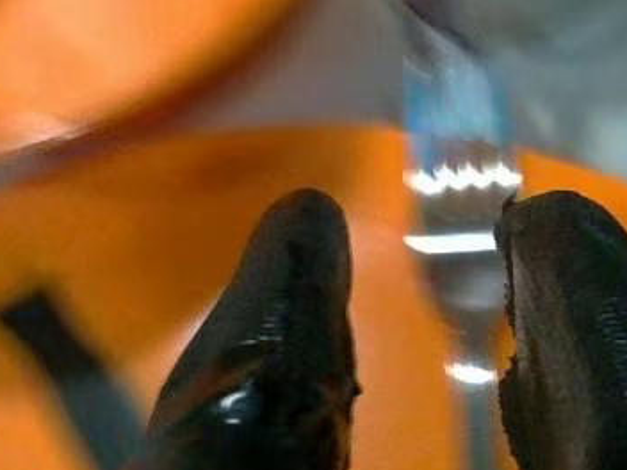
spatial distance the fork at (460, 187) to pixel (435, 244) = 1.7 centimetres
greater camera distance (pixel (540, 25), the fork at (460, 187)) = Pixel (540, 25)
pixel (70, 465) camera depth = 17.0 centimetres
farther from viewpoint pixel (576, 216) vs pixel (24, 349) = Pixel (24, 349)
pixel (423, 121) depth (from camera) = 19.6 centimetres
pixel (24, 349) to pixel (70, 465) dist = 3.2 centimetres
